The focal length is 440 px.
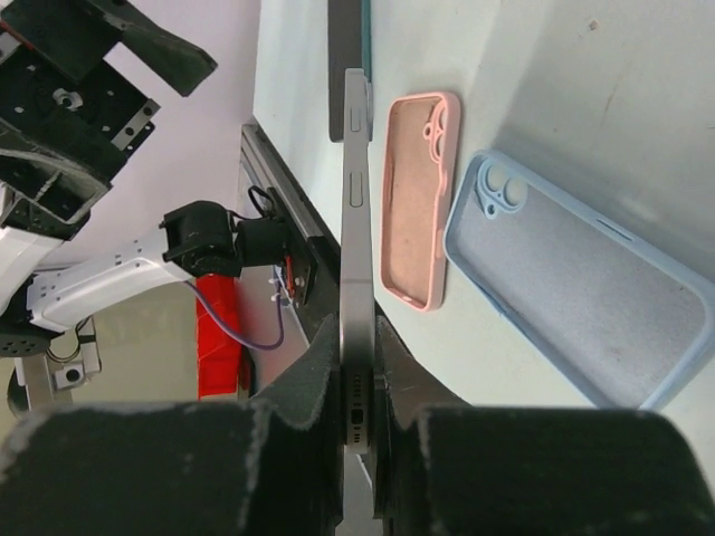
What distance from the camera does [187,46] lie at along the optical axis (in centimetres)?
25.5

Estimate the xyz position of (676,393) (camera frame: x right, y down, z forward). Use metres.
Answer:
(0.127, 0.050, 0.175)

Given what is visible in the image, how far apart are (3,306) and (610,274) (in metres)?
0.583

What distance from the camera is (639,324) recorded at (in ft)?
0.610

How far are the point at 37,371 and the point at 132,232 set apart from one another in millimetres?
299

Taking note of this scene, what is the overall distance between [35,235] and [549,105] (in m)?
0.444

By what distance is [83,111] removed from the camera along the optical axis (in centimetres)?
29.1

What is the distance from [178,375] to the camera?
120.4cm

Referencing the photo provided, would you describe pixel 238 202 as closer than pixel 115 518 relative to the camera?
No

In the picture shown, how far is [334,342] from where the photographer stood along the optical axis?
0.112 m

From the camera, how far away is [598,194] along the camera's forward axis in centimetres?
20.0

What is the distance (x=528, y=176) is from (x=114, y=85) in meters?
0.280

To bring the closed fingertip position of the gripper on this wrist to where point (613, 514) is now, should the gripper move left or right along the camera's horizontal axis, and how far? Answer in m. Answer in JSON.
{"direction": "right", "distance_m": 0.019}

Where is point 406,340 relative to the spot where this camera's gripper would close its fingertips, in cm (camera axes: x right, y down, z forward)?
(3.7, 4.0, 21.0)

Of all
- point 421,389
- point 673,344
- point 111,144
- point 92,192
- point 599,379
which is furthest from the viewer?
point 111,144

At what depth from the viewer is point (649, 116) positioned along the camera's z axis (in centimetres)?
17.6

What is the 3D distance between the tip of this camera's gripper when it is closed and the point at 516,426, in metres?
0.117

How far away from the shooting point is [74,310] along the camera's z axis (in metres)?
0.532

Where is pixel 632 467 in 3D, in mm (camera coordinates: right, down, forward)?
(20, 14, 32)

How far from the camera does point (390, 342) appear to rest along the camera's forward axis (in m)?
0.112

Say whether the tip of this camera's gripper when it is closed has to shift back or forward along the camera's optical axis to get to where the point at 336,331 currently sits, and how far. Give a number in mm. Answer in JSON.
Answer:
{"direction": "back", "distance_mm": 28}

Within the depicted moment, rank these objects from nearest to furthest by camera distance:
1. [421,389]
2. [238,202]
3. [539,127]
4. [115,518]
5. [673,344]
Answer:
[115,518], [421,389], [673,344], [539,127], [238,202]

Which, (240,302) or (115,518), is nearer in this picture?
(115,518)

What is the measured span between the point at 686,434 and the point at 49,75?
0.395 meters

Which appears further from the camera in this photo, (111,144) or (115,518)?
(111,144)

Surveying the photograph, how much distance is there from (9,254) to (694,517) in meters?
0.532

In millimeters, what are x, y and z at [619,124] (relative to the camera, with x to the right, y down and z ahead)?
(112, -64, 188)
